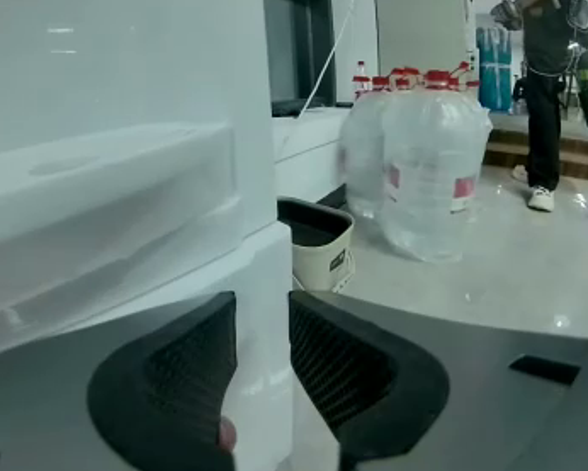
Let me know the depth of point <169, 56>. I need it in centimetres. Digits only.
7.8
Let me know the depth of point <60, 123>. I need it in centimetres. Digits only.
6.3
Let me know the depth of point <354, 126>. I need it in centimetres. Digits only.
83.5
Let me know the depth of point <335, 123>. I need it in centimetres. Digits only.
86.6
